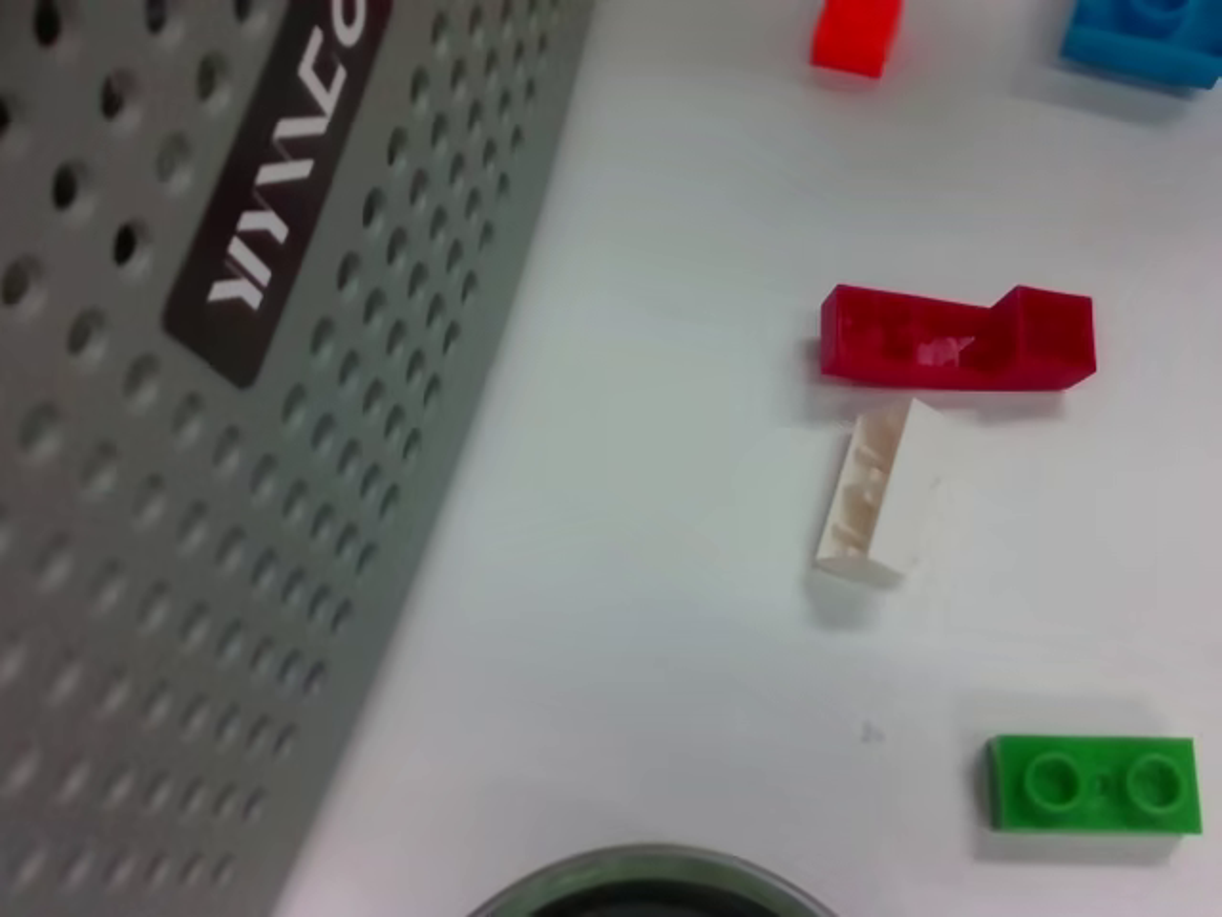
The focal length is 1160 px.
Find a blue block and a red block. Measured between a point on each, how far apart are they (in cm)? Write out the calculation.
Blue block: pixel (1165, 42), depth ≈ 23.5 cm
Red block: pixel (884, 339), depth ≈ 22.3 cm
Gap across the image ≈ 8.5 cm
Depth gap = 23.5 − 22.3 = 1.2 cm
Total distance = √(gap across the image² + depth gap²) = √(8.5² + 1.2²) = 8.6 cm
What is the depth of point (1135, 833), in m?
0.191
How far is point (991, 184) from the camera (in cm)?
24.0
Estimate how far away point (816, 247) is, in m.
0.240
